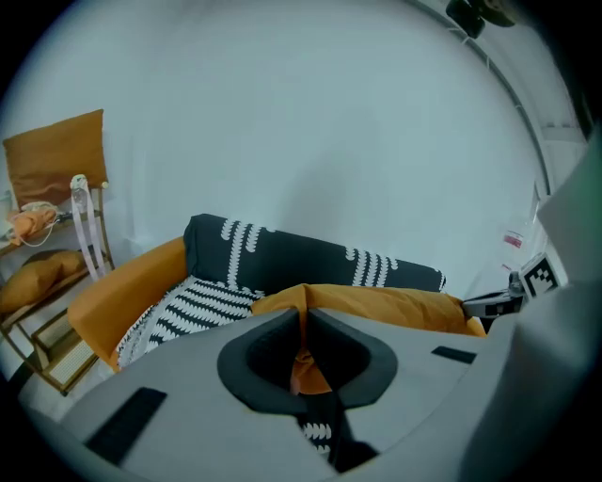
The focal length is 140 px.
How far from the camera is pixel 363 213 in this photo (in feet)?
2.074

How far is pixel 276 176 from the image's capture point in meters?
0.579

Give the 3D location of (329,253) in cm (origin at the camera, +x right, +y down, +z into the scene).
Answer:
(12.1, 6.7, 66.3)

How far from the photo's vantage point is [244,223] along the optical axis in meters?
0.640

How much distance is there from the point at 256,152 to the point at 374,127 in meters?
0.537

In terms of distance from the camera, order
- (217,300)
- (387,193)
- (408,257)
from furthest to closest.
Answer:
1. (408,257)
2. (387,193)
3. (217,300)

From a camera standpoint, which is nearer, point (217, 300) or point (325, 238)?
point (217, 300)

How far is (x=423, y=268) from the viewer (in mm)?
730

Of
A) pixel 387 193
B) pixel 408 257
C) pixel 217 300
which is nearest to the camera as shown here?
pixel 217 300

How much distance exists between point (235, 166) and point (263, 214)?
0.841 ft

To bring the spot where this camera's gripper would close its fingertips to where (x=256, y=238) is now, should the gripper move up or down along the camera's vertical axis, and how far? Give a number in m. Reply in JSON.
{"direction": "up", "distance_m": 0.057}

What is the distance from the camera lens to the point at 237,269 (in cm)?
62.8

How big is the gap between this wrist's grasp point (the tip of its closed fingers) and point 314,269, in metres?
0.554

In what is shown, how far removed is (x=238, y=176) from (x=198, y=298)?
551mm

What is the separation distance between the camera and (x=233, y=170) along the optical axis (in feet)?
1.868

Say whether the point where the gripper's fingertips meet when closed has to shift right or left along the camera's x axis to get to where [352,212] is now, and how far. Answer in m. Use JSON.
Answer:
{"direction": "right", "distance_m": 0.214}

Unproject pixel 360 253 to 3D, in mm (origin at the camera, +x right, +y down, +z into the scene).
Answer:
(285, 72, 686)

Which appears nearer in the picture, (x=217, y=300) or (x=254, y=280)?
(x=217, y=300)

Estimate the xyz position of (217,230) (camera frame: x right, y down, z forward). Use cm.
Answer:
(-40.5, -4.4, 60.8)

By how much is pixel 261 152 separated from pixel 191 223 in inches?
18.95

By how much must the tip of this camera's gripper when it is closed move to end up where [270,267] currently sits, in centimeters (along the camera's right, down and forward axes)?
(-16.3, 7.8, 52.9)

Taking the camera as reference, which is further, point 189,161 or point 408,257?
point 408,257

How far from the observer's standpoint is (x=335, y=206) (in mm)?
624

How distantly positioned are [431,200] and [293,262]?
0.808m

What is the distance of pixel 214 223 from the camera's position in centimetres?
61.4

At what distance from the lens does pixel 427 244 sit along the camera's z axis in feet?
2.284

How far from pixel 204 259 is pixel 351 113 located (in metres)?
0.950
